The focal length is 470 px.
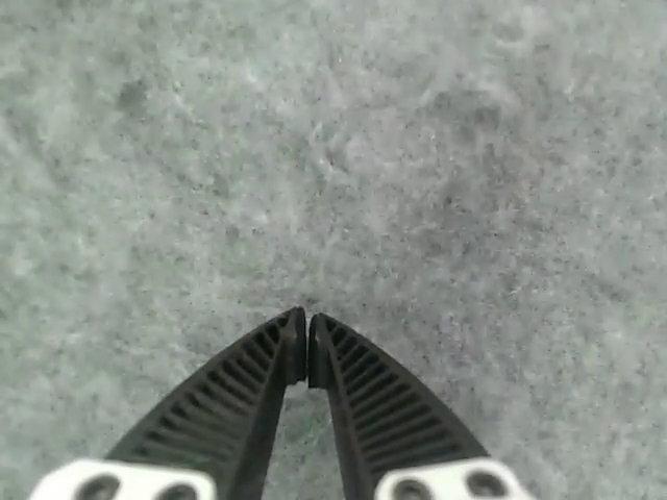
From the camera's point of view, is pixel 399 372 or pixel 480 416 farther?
pixel 480 416

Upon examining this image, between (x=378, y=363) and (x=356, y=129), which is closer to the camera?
(x=378, y=363)

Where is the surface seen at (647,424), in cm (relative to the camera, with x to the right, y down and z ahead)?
(9.8, 5.6, 15.1)

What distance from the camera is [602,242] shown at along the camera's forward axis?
154 mm

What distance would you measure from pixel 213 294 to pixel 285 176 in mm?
39

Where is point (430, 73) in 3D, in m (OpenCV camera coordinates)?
(0.027, -0.055, 0.147)

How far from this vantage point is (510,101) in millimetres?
152

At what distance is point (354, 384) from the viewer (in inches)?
3.94

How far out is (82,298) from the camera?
0.400 feet

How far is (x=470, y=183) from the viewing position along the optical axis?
0.481ft

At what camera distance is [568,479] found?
0.472 ft

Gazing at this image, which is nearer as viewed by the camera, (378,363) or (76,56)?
(378,363)

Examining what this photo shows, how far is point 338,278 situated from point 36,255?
7.9 cm

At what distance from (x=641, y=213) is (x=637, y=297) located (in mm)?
28

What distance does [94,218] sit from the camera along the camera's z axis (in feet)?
0.408

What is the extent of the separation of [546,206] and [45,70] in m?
0.151

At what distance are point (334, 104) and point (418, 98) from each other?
0.088ft

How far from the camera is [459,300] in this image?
0.142 metres

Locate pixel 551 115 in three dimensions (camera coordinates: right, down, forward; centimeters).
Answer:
(6.8, -4.4, 15.5)

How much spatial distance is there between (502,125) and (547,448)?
101mm

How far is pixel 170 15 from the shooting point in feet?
0.437
